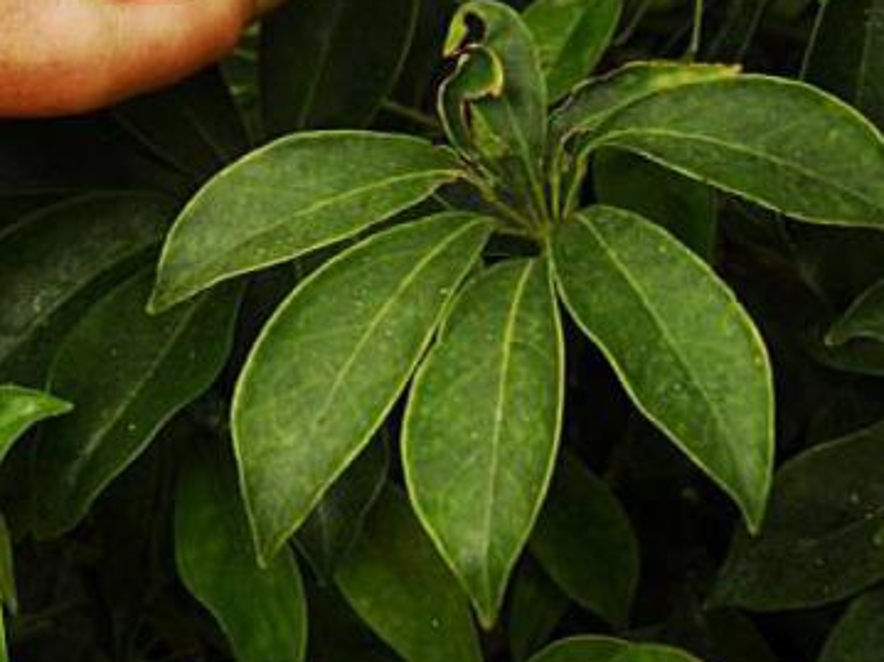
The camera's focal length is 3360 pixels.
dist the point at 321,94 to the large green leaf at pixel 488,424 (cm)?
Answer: Roughly 13.9 centimeters.
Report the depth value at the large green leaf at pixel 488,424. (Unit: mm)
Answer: That's 622 millimeters.
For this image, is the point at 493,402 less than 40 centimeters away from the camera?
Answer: no
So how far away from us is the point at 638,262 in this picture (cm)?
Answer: Roughly 63.8 centimeters from the viewpoint.
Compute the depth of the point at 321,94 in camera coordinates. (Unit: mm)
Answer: The camera is 747 millimeters from the point at 321,94.
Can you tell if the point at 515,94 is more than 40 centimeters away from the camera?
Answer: yes
